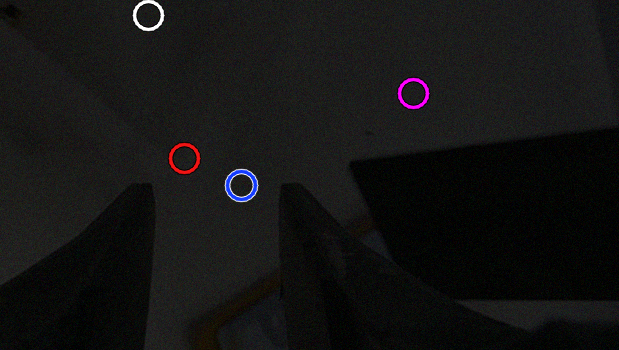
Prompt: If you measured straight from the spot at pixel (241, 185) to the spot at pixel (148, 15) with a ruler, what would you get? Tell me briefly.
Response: They're about 9.6 centimeters apart.

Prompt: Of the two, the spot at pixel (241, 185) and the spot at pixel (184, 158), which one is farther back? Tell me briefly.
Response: The spot at pixel (241, 185) is more distant.

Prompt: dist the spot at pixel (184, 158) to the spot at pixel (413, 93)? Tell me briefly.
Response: Estimated: 20.8 centimeters.

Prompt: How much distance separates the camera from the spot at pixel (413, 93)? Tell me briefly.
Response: Approximately 42.1 centimeters.

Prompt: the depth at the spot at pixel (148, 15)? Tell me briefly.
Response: Roughly 29.0 centimeters.

